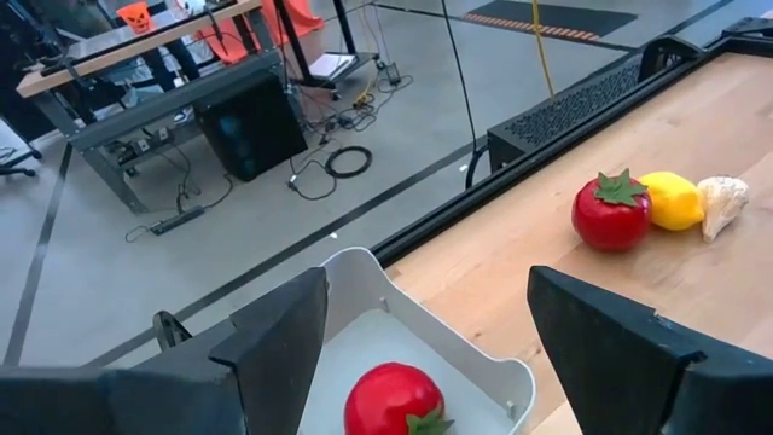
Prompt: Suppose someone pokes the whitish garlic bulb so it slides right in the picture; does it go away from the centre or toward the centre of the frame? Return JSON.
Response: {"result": "away from the centre"}

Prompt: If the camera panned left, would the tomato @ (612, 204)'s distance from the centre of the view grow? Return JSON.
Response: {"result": "yes"}

